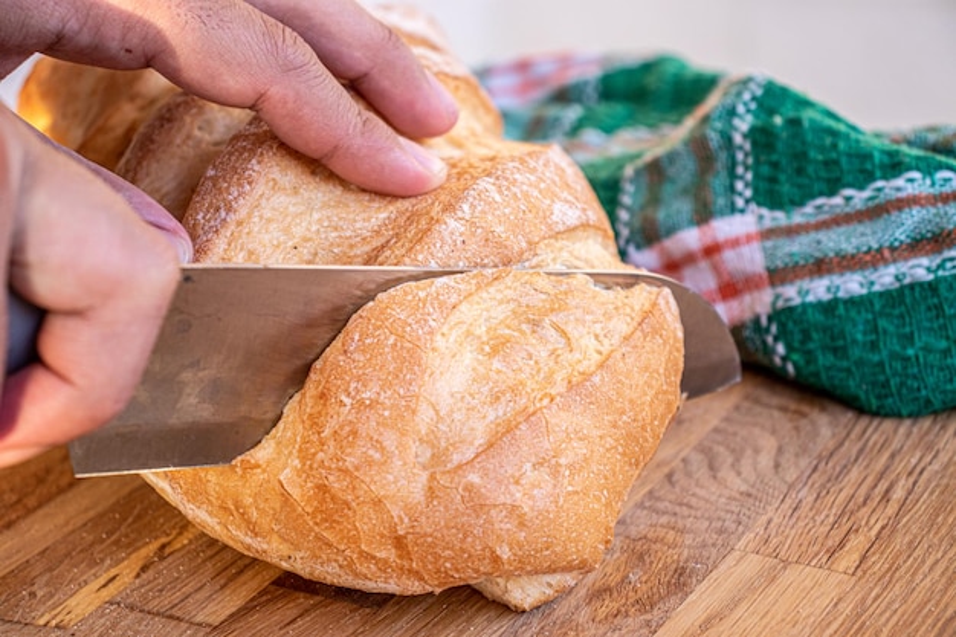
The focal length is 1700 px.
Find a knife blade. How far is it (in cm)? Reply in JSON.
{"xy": [284, 352], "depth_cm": 44.4}
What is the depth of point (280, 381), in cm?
44.7
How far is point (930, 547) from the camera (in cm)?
48.3
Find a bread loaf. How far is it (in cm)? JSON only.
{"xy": [432, 361], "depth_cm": 43.7}
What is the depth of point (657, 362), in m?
0.47
